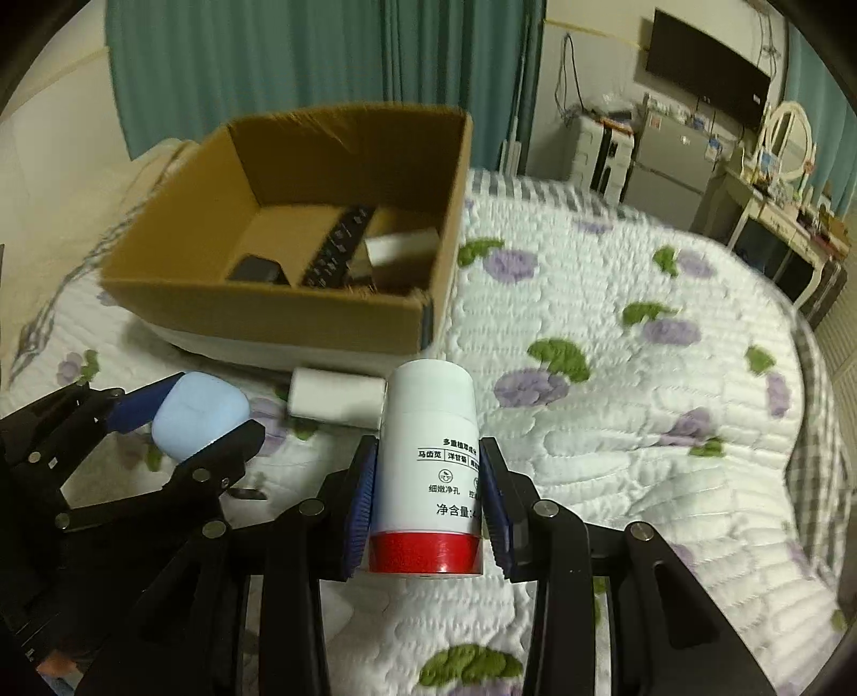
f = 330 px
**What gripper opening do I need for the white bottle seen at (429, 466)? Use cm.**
About 3.1 cm across.

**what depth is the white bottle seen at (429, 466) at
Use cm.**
It's about 9.2 cm away.

